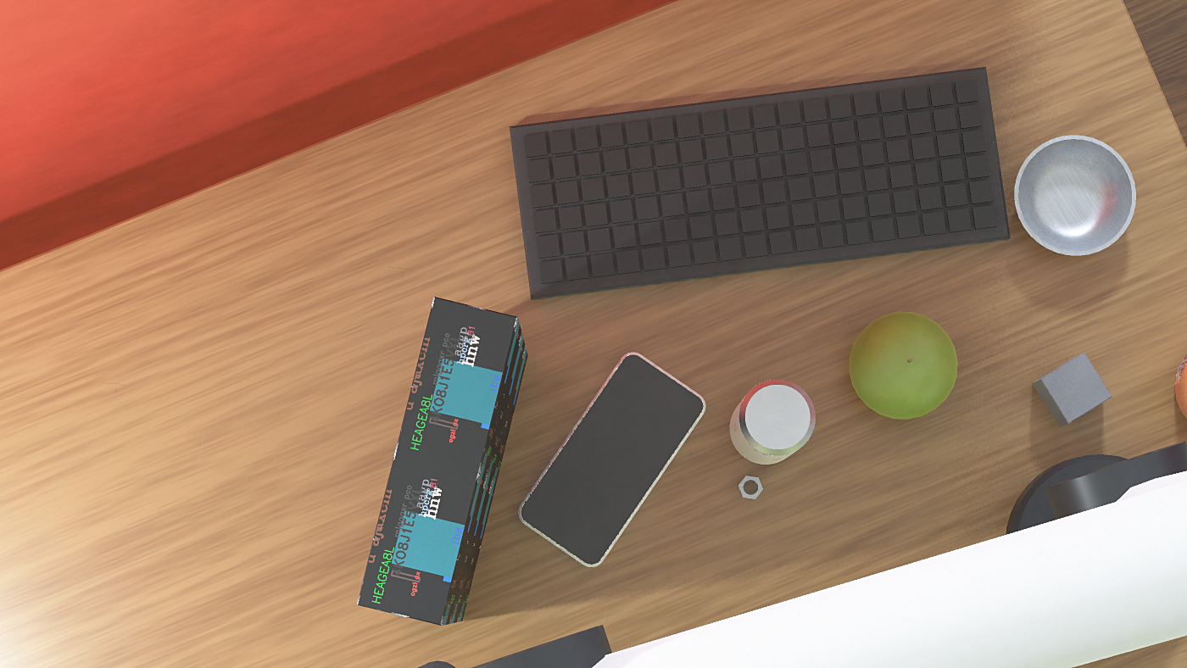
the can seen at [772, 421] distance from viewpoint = 1.85 meters
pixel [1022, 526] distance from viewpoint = 1.94 meters
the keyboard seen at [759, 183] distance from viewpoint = 1.99 meters
